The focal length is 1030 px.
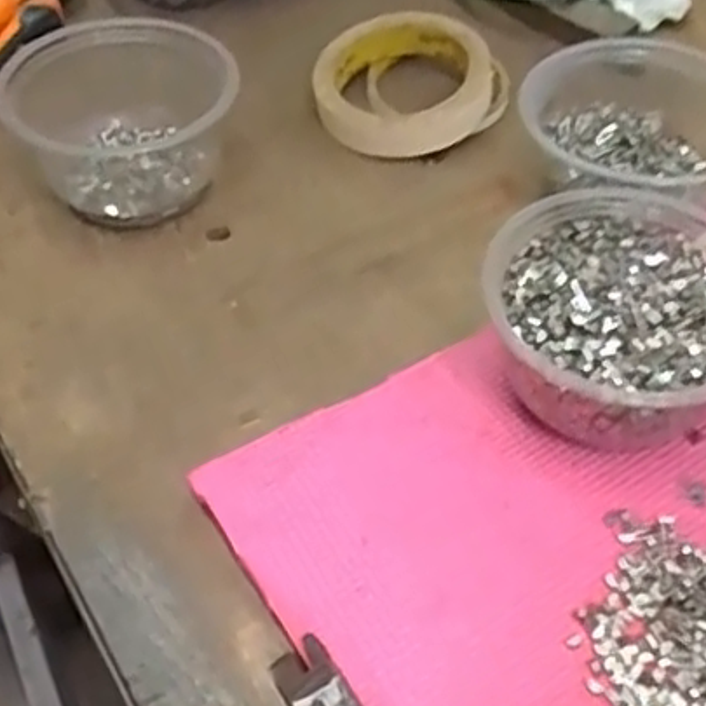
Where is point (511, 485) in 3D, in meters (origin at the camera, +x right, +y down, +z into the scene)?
(0.065, 0.054, 0.417)

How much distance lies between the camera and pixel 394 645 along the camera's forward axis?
0.37m

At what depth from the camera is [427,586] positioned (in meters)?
0.39

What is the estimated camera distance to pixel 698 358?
0.40 m

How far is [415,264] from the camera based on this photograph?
512 millimetres

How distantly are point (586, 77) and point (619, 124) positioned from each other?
0.09 m

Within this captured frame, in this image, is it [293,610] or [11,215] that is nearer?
[293,610]

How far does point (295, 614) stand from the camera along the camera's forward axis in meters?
0.38

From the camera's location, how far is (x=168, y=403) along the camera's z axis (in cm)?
46.2

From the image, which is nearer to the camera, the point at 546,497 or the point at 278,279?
the point at 546,497

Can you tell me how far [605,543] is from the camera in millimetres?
398

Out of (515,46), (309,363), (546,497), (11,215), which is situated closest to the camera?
(546,497)

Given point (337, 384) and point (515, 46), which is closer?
point (337, 384)

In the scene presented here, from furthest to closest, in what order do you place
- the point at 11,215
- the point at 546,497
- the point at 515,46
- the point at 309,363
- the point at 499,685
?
the point at 515,46 → the point at 11,215 → the point at 309,363 → the point at 546,497 → the point at 499,685

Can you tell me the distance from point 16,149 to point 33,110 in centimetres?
2.2

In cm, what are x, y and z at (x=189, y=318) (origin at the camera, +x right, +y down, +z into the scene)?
(-7.8, -1.7, 49.4)

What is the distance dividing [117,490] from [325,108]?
0.812 feet

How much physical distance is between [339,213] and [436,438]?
15.4cm

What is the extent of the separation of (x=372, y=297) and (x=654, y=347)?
15.1 centimetres

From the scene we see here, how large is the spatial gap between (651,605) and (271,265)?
0.806 ft

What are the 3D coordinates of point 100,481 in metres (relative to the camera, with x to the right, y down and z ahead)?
(-0.107, 0.054, 0.434)

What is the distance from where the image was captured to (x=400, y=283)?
50.5 centimetres

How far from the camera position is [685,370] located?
39.4 centimetres
